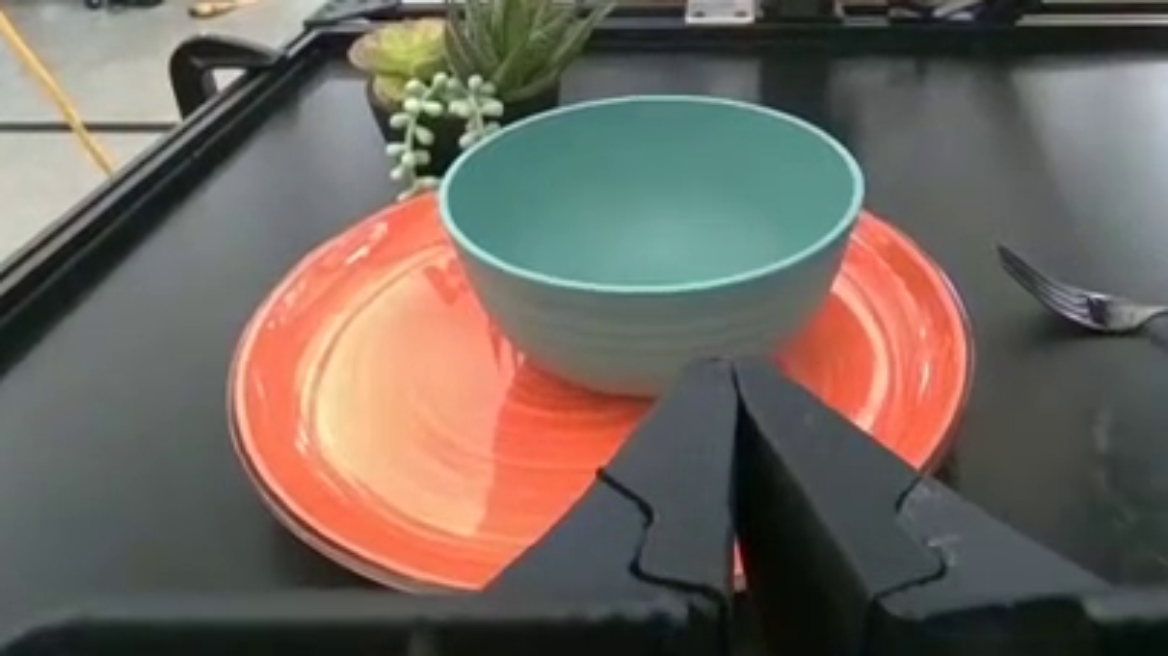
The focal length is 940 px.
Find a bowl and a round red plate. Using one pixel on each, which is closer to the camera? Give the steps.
Bowl: pixel (651, 215), depth ≈ 39.8 cm
Round red plate: pixel (420, 449), depth ≈ 31.9 cm
Compare the depths: 31.9 < 39.8
Answer: round red plate
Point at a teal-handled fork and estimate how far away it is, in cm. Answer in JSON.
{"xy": [1114, 316], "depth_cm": 38.6}
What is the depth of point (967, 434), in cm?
33.5
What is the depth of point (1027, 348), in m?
0.376
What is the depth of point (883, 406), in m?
0.323
